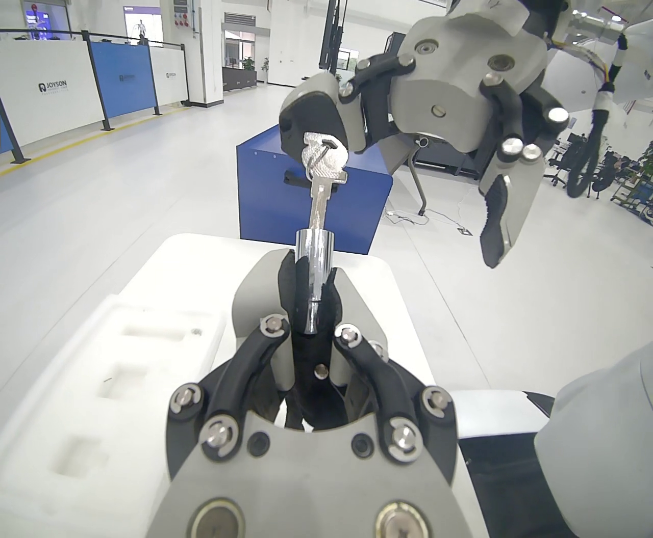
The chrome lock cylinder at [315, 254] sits 0.118 m from the camera.
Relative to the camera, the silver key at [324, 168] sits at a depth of 0.131 m.
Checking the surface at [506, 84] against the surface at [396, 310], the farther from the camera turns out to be the surface at [396, 310].
